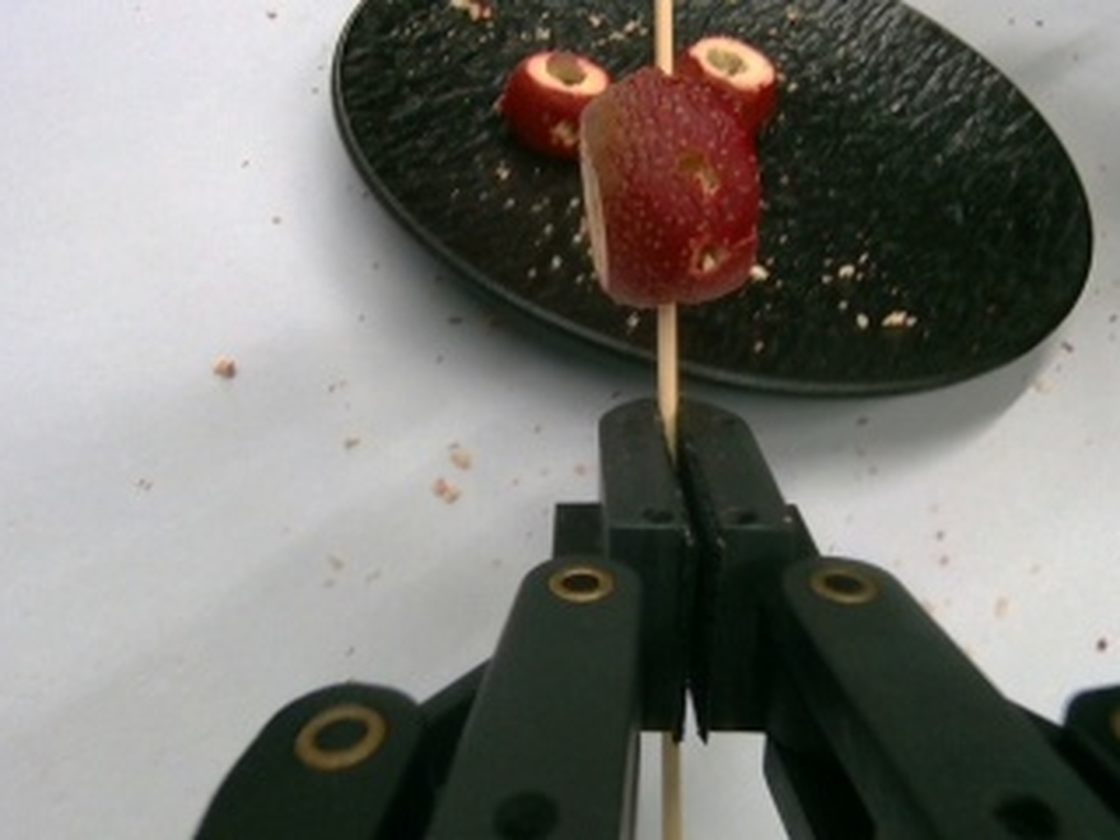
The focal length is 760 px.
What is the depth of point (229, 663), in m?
0.13
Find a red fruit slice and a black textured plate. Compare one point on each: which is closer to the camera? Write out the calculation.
Red fruit slice: at (673, 194), depth: about 8.0 cm
Black textured plate: at (925, 232), depth: about 20.7 cm
Compare the depths: 8.0 < 20.7
Answer: red fruit slice
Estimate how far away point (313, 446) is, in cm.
15.2
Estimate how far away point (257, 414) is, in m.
0.15
